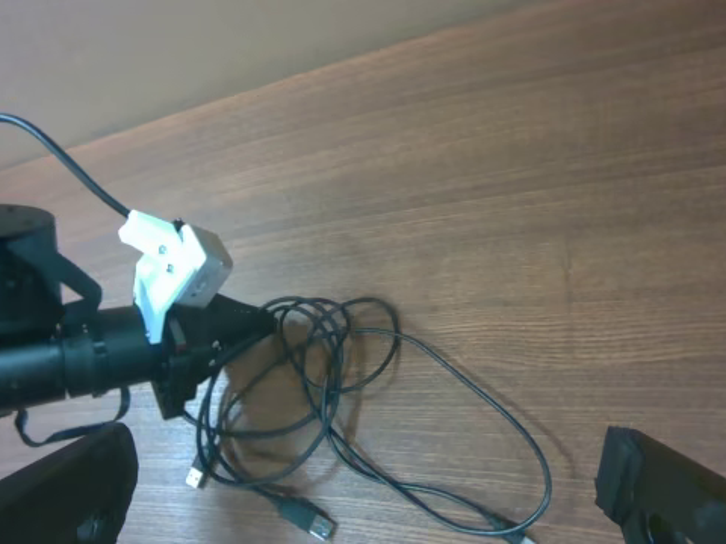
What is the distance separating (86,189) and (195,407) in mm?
401

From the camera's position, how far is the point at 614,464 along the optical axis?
0.09 meters

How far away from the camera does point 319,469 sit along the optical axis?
35.3 cm

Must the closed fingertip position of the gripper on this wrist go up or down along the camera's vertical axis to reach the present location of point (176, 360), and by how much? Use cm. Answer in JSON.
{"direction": "down", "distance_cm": 2.2}

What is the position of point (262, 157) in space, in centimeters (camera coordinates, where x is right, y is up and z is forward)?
(-11.1, 12.7, 54.7)

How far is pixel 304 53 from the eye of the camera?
587mm

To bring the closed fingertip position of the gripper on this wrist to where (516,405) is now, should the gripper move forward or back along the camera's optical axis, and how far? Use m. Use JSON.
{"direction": "forward", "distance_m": 0.225}

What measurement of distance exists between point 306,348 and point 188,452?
5.06 inches

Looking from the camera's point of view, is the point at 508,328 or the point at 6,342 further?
the point at 508,328

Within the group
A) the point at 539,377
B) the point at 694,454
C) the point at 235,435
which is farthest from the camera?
the point at 235,435

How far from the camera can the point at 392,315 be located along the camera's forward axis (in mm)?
388

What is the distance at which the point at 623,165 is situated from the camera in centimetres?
37.1

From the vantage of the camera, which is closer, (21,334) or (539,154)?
(21,334)

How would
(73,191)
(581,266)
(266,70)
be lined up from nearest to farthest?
(581,266) < (266,70) < (73,191)

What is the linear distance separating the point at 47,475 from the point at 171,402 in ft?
0.92

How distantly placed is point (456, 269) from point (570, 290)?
8.7cm

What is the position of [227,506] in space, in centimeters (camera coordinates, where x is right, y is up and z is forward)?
(-10.1, -17.6, 36.7)

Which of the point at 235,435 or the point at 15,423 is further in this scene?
the point at 15,423

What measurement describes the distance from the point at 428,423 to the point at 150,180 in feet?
1.54

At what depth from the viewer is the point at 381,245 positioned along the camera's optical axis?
1.395 ft

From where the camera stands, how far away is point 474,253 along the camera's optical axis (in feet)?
1.27

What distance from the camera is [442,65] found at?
504mm

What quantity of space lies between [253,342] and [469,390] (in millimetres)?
173

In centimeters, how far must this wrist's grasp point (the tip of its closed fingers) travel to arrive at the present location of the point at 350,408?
27.9

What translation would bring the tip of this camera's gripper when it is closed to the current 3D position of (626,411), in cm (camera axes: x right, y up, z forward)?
(15.9, -5.1, 19.8)

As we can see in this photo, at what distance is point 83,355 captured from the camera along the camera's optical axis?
0.996 feet

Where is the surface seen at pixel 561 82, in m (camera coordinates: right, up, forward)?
(0.178, 0.170, 0.433)
